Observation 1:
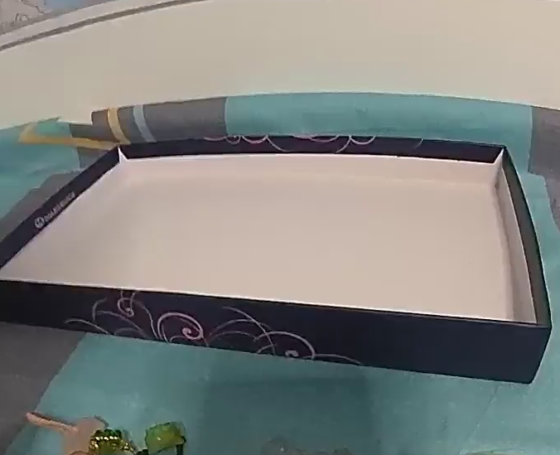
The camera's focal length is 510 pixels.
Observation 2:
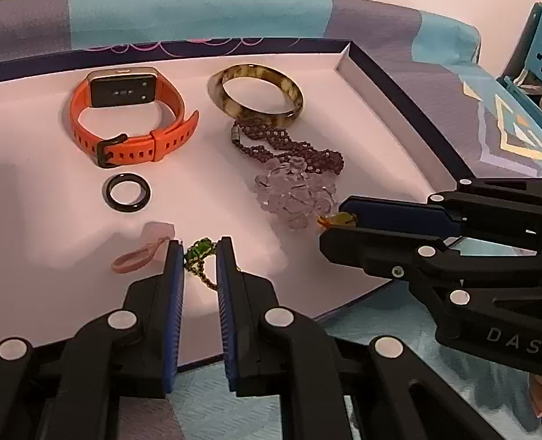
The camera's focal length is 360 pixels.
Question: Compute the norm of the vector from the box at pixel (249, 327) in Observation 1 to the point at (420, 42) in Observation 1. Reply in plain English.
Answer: From the box at pixel (249, 327) in Observation 1 to the point at (420, 42) in Observation 1 it is 11 inches.

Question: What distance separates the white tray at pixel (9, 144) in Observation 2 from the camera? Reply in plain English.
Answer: In camera coordinates, the white tray at pixel (9, 144) in Observation 2 has a depth of 6 inches.

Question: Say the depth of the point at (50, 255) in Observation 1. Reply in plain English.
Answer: The point at (50, 255) in Observation 1 lies at roughly 12 inches from the camera.

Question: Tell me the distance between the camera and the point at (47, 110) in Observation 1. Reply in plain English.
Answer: The z-distance from the camera to the point at (47, 110) in Observation 1 is 20 inches.

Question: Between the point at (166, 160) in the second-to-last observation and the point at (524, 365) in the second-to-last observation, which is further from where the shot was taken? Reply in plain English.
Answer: Of the point at (524, 365) in the second-to-last observation and the point at (166, 160) in the second-to-last observation, the one with the larger depth is the point at (166, 160) in the second-to-last observation.

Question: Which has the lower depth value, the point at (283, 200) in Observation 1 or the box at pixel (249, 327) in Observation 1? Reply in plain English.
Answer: For the point at (283, 200) in Observation 1 versus the box at pixel (249, 327) in Observation 1, closer to the camera is the box at pixel (249, 327) in Observation 1.

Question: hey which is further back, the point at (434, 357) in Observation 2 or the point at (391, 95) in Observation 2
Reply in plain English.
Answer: From the camera's viewpoint, the farther of the point at (434, 357) in Observation 2 and the point at (391, 95) in Observation 2 is the point at (391, 95) in Observation 2.

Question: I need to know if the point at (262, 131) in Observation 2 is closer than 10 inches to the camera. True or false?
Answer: true

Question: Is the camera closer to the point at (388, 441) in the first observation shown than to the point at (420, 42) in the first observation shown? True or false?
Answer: true

